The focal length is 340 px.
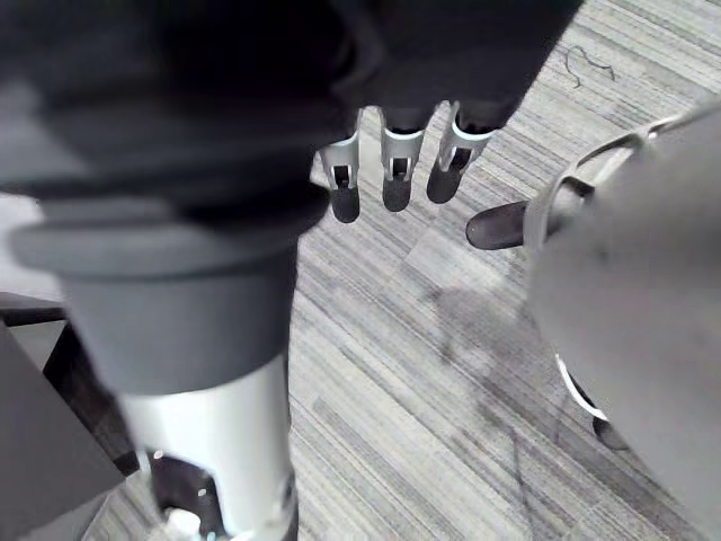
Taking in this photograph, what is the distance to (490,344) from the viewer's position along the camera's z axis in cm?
61.0

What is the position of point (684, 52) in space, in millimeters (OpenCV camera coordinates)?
(534, -371, 526)

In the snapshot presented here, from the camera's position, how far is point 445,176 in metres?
0.150

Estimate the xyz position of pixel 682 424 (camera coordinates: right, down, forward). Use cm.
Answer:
(13.0, 5.5, 13.1)

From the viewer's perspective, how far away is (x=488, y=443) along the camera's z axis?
24.10 inches

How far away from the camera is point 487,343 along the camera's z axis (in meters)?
0.612

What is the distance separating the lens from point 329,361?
27.74 inches

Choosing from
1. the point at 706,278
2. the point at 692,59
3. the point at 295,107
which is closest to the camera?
the point at 295,107

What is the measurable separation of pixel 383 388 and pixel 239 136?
2.187 feet

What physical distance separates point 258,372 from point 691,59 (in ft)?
2.669

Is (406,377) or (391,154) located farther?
(406,377)

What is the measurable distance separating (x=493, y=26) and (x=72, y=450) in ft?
2.549

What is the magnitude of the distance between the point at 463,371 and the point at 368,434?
227mm

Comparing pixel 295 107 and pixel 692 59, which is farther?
pixel 692 59

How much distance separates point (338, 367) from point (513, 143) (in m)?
0.530

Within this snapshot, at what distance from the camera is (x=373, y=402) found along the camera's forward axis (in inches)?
26.63

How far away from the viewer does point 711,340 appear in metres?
0.122

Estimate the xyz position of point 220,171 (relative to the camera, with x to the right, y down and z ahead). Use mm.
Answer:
(-20, -17, 51)

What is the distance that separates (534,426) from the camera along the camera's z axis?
0.589 meters

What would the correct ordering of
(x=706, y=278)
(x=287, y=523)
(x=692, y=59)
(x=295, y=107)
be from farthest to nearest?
(x=692, y=59)
(x=706, y=278)
(x=287, y=523)
(x=295, y=107)

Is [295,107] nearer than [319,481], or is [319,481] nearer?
[295,107]

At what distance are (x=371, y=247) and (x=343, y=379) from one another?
10.81 inches

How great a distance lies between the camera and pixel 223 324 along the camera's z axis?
63mm
